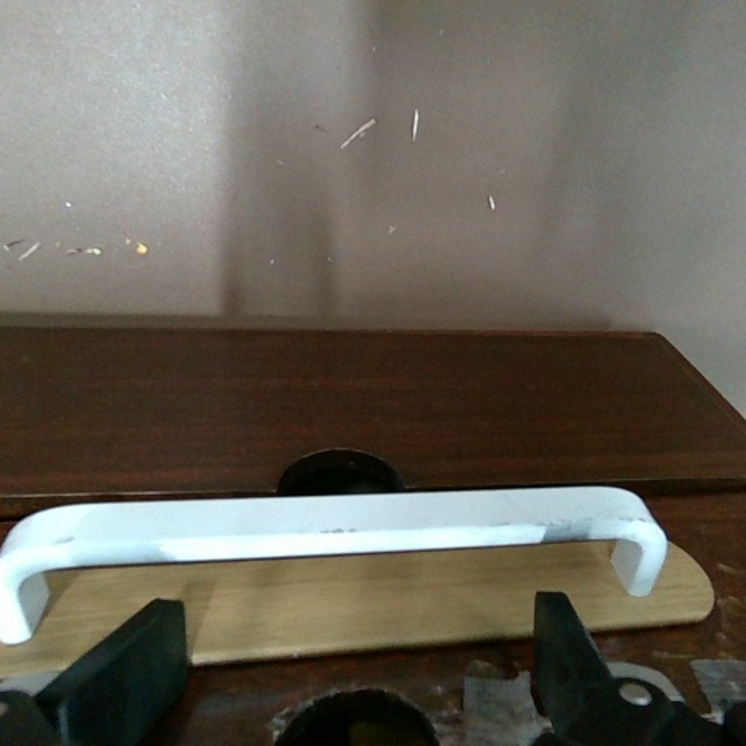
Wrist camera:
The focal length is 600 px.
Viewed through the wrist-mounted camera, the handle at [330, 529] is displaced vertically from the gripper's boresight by 3.1 centimetres up.
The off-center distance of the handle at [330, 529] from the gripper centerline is 0.5 centimetres left.
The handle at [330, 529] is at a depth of 13.6 centimetres.
